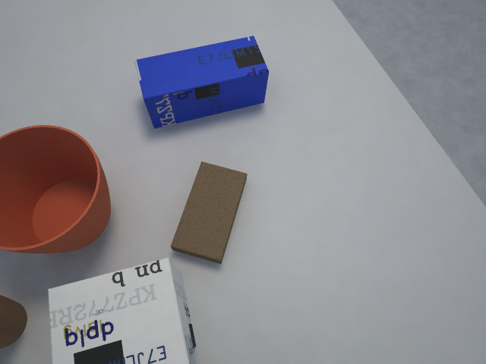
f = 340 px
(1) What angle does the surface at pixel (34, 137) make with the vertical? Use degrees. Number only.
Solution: 7
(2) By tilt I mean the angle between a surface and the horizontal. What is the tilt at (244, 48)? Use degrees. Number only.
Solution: 0
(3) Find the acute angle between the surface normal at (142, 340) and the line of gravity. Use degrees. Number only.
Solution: 0
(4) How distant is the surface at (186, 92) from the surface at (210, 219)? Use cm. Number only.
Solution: 12
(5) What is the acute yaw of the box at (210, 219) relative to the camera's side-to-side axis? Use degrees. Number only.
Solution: 75
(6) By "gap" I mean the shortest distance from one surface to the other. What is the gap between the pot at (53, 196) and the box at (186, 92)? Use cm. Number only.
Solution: 7
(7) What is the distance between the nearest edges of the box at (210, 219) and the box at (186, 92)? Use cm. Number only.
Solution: 6
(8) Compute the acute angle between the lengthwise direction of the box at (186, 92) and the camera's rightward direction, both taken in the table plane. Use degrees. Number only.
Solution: 17
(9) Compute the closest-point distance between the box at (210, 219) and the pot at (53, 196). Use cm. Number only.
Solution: 6
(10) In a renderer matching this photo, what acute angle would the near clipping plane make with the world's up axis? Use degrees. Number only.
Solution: 67
